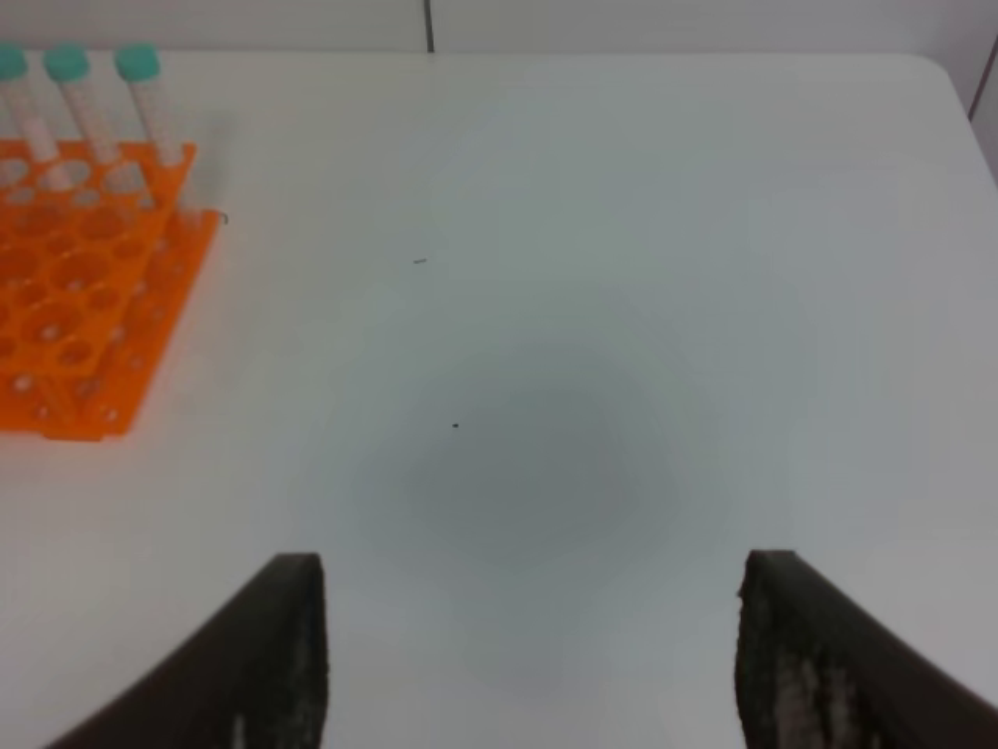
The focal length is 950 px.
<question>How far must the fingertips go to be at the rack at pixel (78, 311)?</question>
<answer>roughly 38 cm</answer>
